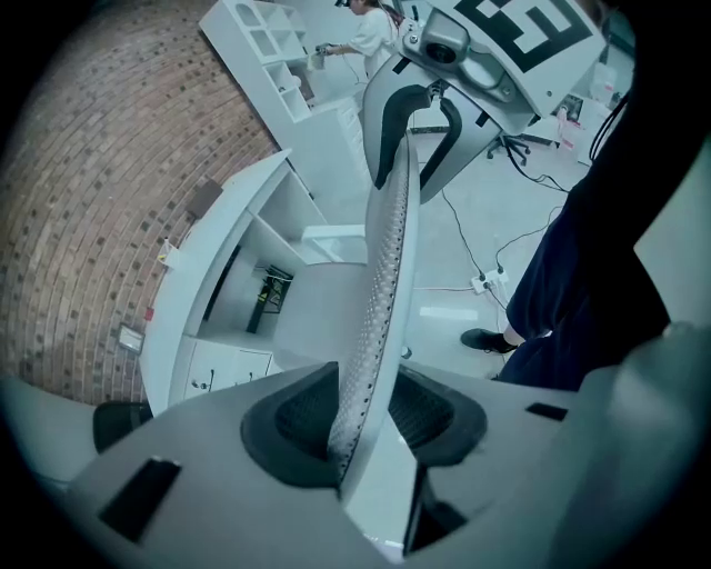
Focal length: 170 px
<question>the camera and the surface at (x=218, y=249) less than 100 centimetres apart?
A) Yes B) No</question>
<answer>A</answer>
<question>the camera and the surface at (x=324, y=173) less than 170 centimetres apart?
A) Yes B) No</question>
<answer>A</answer>
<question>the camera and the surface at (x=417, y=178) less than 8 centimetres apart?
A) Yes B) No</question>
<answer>B</answer>
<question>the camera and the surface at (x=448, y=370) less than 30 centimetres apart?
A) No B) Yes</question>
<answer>A</answer>
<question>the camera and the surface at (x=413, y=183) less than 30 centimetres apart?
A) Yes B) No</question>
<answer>A</answer>
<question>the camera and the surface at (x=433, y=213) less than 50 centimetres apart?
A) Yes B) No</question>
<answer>B</answer>
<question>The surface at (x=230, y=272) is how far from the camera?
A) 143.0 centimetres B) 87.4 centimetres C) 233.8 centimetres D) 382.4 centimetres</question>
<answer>B</answer>
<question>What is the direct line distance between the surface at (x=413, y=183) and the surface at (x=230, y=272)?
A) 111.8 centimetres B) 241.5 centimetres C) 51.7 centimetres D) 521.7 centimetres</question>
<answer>A</answer>
